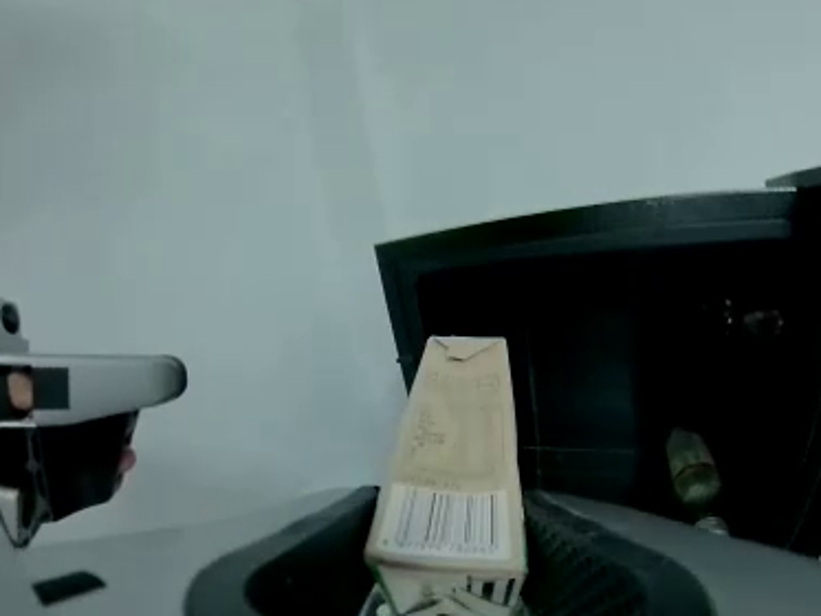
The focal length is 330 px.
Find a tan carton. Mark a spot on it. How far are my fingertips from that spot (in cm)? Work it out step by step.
Where the fingertips would meet: pixel (432, 492), depth ~ 10.7 cm
Tan carton: pixel (454, 454), depth ~ 10.0 cm
Forward = object depth - fingertip depth = 10.0 - 10.7 = -0.7 cm
Right of the fingertips ~ 0.8 cm
Down from the fingertips ~ -1.6 cm
Straight-line distance = sqrt(forward**2 + right**2 + down**2) = sqrt((-0.7)**2 + 0.8**2 + (-1.6)**2) = 1.9 cm
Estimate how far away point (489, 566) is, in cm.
7.1
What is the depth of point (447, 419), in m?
0.11
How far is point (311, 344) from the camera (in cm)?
62.5
